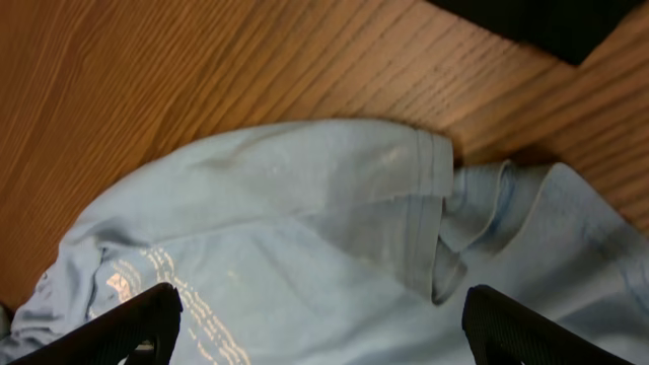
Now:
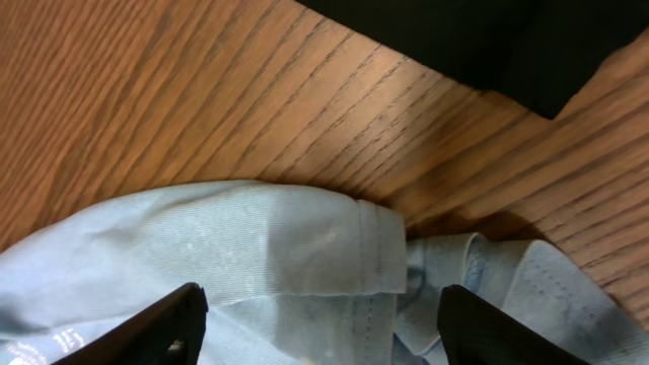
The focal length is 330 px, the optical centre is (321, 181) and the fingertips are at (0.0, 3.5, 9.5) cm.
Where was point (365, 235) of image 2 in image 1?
[422, 152]
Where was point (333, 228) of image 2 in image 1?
[395, 150]
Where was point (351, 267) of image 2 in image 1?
[408, 175]
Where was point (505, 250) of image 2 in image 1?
[532, 171]
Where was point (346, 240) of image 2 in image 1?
[406, 157]
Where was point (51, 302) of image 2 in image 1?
[153, 221]
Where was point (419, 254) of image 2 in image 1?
[462, 180]
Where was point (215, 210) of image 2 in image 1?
[297, 141]
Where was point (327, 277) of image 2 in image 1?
[387, 185]
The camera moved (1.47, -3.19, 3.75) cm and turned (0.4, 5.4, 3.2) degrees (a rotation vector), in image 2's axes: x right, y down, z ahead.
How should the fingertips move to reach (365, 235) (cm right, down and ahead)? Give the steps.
Match in image 1: (422, 152)
Lens distortion: small
Without the rotation = (422, 152) rotated by (-0.4, -5.4, -3.2) degrees = (387, 150)
Shift in y = 150 - 235 = -85 px
Pixels from centre = 150 - 181 = -31 px
Depth = (focal length · move down - pixels from centre · move ahead) / shift = (330 · (-3.19) - (-31) · 3.75) / (-85) = (-1052.7 - (-116.25)) / (-85) = -936.45 / (-85) = 11.0 cm
Right of the camera = (x - centre x) · depth / focal length = (365 - 321) · 11.0 / 330 = 1.5 cm
Down from the camera = (y - centre y) · depth / focal length = (235 - 181) · 11.0 / 330 = 1.8 cm
From the fingertips = (right, down, depth) - fingertips = (1.5, 1.8, 11.0) - (0.0, 3.5, 9.5) = (1.5, -1.7, 1.5) cm
If I closed now, would that point be between the fingertips? no
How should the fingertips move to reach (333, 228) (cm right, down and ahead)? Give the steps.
Match in image 1: (395, 150)
Lens distortion: small
Without the rotation = (395, 150) rotated by (-0.4, -5.4, -3.2) degrees = (361, 150)
Shift in y = 150 - 228 = -78 px
Pixels from centre = 150 - 181 = -31 px
Depth = (focal length · move down - pixels from centre · move ahead) / shift = (330 · (-3.19) - (-31) · 3.75) / (-78) = (-1052.7 - (-116.25)) / (-78) = -936.45 / (-78) = 12.0 cm
Right of the camera = (x - centre x) · depth / focal length = (333 - 321) · 12.0 / 330 = 0.4 cm
Down from the camera = (y - centre y) · depth / focal length = (228 - 181) · 12.0 / 330 = 1.7 cm
From the fingertips = (right, down, depth) - fingertips = (0.4, 1.7, 12.0) - (0.0, 3.5, 9.5) = (0.4, -1.8, 2.5) cm
If I closed now, would that point be between the fingertips? no
